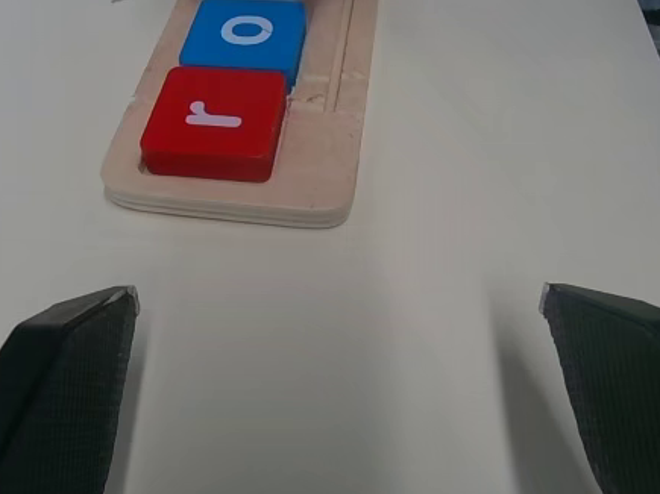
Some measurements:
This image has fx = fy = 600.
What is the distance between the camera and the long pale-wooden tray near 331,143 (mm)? 147
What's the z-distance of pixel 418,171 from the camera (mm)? 149
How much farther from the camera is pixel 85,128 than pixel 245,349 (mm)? 33
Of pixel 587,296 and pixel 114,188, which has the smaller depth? pixel 587,296
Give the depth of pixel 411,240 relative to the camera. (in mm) 136
